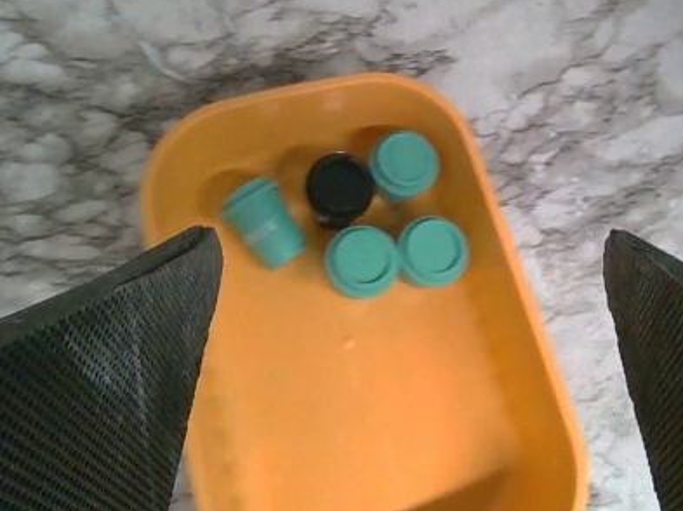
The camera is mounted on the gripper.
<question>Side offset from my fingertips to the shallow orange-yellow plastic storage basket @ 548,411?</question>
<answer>6.8 cm right</answer>
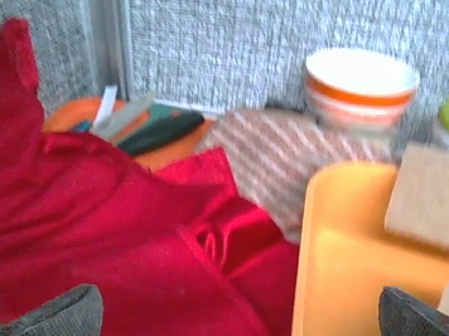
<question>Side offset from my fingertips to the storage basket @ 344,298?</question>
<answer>8.3 cm right</answer>
